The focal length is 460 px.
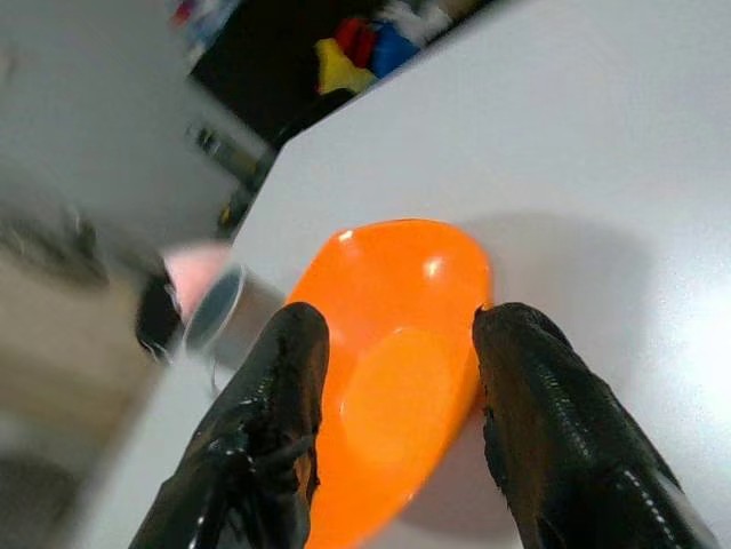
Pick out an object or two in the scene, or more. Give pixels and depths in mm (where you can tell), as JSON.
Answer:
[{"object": "bowl", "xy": [399, 366], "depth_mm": 290}, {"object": "mug", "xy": [218, 315]}]

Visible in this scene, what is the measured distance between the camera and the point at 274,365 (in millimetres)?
72

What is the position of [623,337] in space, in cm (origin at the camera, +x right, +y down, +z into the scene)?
(11.5, 3.0, 20.6)

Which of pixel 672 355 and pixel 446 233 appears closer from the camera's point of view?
pixel 672 355

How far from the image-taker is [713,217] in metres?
0.205

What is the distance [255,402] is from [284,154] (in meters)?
0.754

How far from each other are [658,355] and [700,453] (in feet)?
0.133

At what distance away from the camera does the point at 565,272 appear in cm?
24.5

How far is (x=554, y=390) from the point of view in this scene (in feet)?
0.219

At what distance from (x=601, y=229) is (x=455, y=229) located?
3.00 inches

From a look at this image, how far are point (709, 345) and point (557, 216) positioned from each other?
11.1 cm

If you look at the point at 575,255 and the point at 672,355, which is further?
the point at 575,255

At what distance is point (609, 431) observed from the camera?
0.061m

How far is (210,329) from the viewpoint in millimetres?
392

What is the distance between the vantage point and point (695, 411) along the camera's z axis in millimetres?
172

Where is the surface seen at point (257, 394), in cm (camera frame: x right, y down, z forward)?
(-1.5, 1.8, 6.6)

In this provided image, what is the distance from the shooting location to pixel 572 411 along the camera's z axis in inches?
2.50

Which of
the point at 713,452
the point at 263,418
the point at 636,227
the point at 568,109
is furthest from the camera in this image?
the point at 568,109
